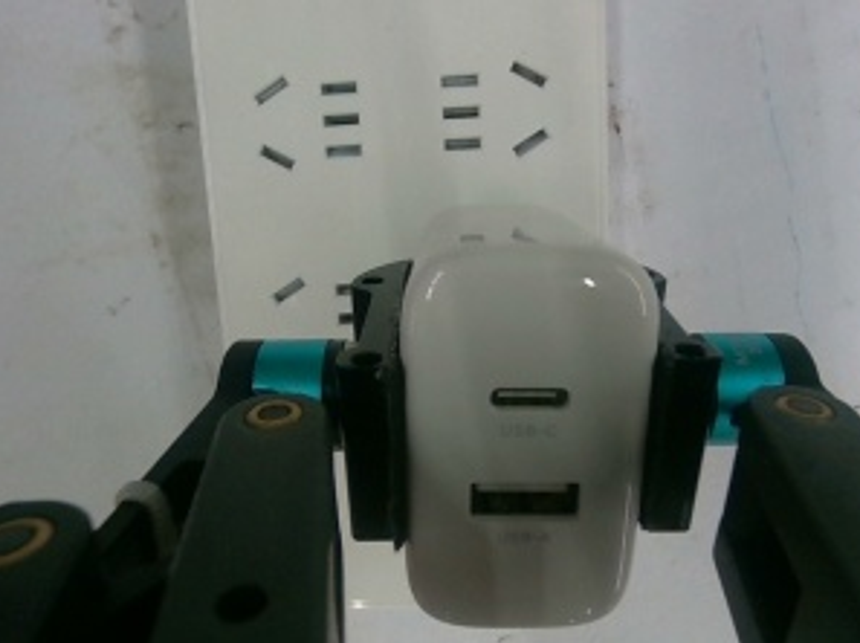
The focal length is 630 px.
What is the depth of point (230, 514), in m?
0.060
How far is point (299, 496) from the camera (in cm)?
6.3
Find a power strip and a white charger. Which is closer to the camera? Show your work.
Power strip: pixel (398, 108), depth: about 13.1 cm
White charger: pixel (531, 314), depth: about 8.4 cm
Depths: 8.4 < 13.1
Closer to the camera: white charger
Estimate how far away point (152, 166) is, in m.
0.163
